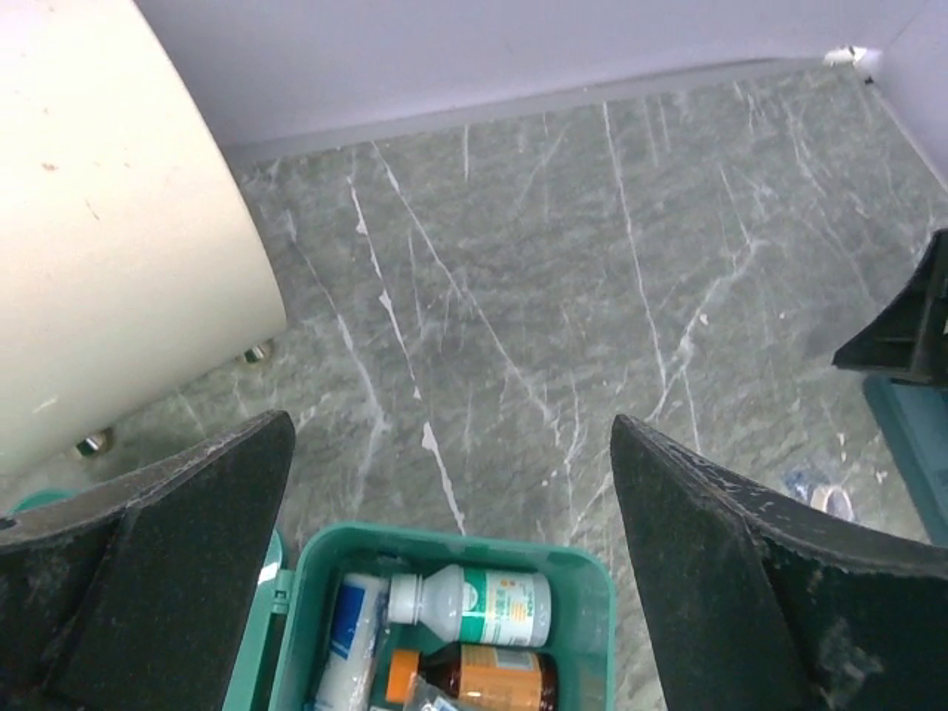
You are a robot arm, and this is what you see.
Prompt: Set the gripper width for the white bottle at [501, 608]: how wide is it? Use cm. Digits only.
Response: 4.2

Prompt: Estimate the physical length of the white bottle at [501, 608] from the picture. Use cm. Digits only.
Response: 9.8

